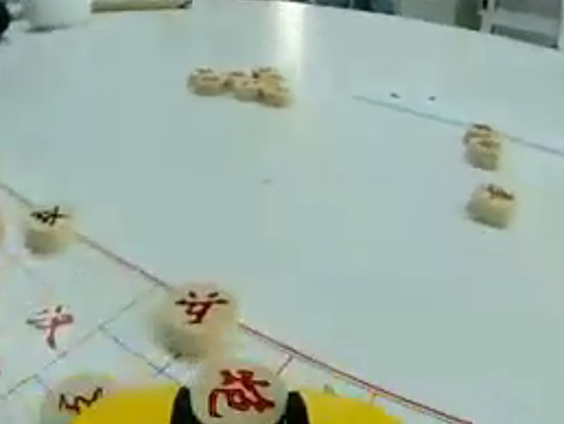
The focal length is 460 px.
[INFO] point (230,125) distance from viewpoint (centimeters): 32.3
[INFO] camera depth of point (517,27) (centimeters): 211.2
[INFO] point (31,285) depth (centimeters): 16.9
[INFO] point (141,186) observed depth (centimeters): 24.3
